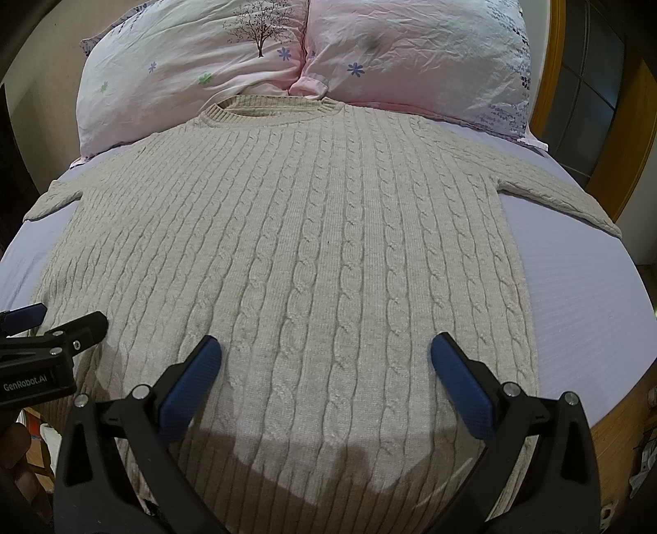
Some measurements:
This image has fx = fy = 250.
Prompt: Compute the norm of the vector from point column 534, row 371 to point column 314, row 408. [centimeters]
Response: 11.9 cm.

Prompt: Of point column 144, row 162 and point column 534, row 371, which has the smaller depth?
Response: Point column 534, row 371.

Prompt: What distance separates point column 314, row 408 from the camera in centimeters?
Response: 9.7 cm.

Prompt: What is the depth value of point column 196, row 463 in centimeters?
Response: 7.6 cm.

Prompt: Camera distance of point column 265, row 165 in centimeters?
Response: 21.1 cm.

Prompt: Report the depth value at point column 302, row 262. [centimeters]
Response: 14.4 cm.

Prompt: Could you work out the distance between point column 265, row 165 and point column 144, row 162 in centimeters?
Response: 18.6 cm.

